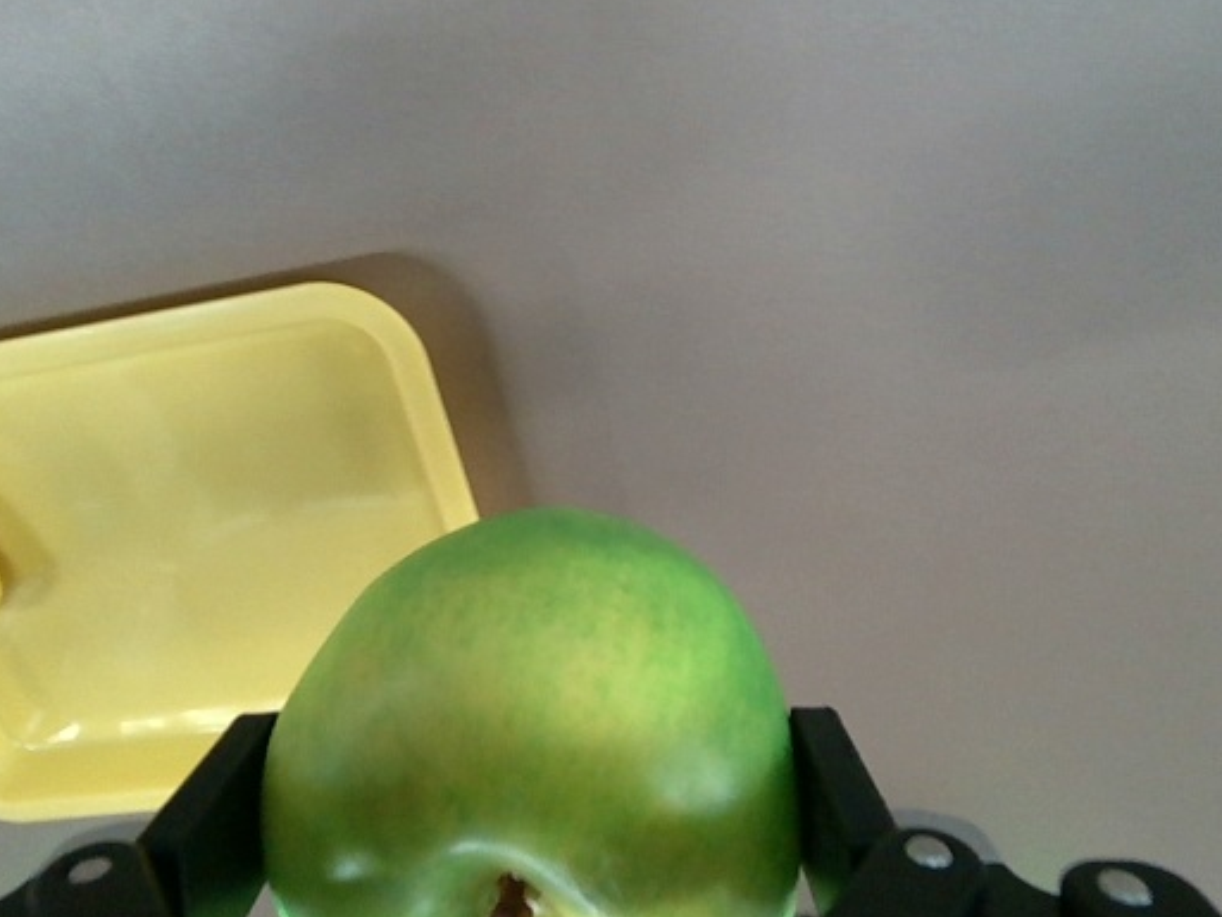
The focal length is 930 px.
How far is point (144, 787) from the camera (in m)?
0.48
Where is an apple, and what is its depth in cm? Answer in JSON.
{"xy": [532, 765], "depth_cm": 11.4}
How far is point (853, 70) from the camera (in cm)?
31.5
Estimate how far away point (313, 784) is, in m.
0.12
